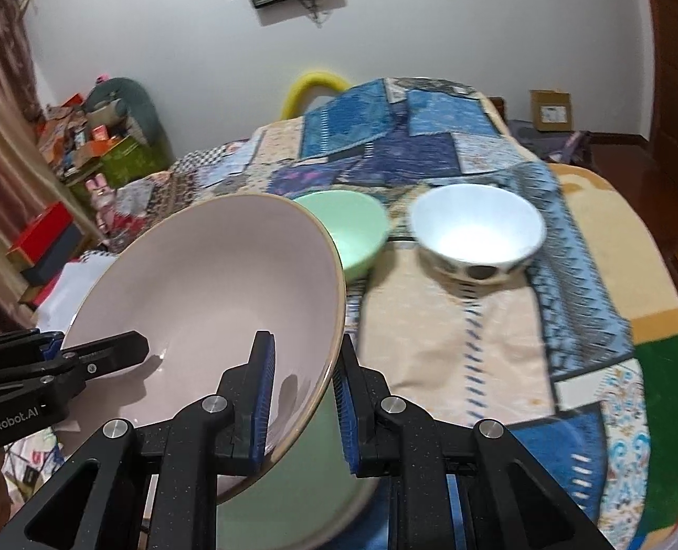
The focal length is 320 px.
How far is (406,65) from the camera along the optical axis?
4.314ft

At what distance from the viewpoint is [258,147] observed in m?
0.855

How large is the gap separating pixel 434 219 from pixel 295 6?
1.439 m

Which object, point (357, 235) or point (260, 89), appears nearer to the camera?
point (357, 235)

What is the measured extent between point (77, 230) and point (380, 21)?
159.4 centimetres

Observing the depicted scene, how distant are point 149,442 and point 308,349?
7.6 centimetres

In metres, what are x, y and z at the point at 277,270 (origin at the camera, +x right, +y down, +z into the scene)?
(-0.030, -0.002, 0.158)

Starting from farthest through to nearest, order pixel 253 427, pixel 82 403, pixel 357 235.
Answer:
pixel 357 235
pixel 82 403
pixel 253 427

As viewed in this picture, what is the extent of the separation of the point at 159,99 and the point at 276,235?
1882 millimetres

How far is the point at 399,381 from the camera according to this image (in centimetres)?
24.6

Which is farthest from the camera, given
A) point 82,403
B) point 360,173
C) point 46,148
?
point 46,148

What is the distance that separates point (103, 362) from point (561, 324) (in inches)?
13.11

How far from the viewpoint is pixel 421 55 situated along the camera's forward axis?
1269 millimetres

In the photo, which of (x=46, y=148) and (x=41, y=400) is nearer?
(x=41, y=400)

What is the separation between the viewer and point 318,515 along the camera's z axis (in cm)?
17.0

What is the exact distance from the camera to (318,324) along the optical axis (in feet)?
0.411

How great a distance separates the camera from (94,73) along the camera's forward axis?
1.256 m

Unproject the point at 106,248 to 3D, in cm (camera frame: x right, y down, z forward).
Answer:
(-81.2, -8.9, 92.7)

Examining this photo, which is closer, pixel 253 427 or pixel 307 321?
pixel 253 427

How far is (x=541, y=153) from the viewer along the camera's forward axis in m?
1.193

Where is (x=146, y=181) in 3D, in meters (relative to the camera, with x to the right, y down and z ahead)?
(-0.671, -0.330, 0.963)

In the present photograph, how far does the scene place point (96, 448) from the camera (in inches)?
2.01

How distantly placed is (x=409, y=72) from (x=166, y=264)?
5.213 feet
